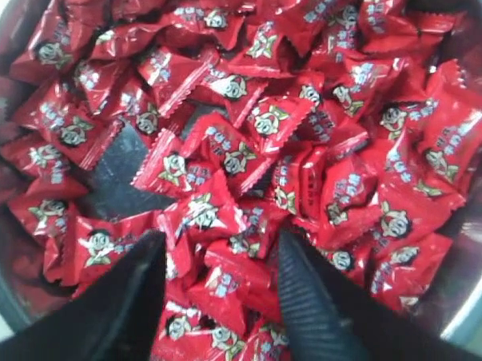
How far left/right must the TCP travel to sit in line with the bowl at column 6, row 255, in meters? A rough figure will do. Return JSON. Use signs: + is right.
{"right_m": -0.09}

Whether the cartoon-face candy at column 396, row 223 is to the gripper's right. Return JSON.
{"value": true}

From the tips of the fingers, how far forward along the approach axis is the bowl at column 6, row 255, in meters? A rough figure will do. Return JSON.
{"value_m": 0.05}

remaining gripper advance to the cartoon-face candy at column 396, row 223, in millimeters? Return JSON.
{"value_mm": 41}

